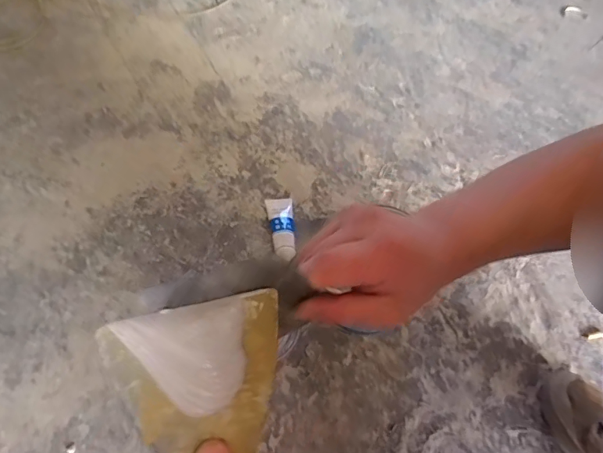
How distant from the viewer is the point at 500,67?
1.238 m

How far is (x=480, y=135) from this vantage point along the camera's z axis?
107.8 cm

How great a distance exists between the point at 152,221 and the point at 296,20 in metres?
0.730

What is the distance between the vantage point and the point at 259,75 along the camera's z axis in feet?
3.687

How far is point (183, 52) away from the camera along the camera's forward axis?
1144 millimetres

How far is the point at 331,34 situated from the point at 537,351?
35.62 inches

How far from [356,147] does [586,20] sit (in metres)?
0.916

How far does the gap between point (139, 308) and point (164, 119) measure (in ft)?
1.453

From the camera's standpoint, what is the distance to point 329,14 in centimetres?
127.3

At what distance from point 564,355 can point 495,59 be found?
811 millimetres

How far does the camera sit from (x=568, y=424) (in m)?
0.703

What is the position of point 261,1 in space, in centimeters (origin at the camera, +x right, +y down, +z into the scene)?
(-11.6, -64.0, 131.3)

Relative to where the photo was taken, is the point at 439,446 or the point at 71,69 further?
the point at 71,69

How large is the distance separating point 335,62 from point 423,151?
13.87 inches

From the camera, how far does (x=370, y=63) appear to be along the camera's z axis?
1.162 m

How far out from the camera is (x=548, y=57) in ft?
4.256

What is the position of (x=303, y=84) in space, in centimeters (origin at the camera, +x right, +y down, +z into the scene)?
(0.3, -34.5, 112.8)

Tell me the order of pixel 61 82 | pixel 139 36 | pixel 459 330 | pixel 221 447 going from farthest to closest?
1. pixel 139 36
2. pixel 61 82
3. pixel 459 330
4. pixel 221 447

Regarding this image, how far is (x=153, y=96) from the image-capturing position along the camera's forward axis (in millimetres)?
1054

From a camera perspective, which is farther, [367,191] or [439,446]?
[367,191]

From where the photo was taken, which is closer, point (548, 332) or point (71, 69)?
point (548, 332)

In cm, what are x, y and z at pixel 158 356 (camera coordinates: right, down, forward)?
(-7.3, 6.6, 23.3)

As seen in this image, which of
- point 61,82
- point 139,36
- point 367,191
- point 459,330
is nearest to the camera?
point 459,330
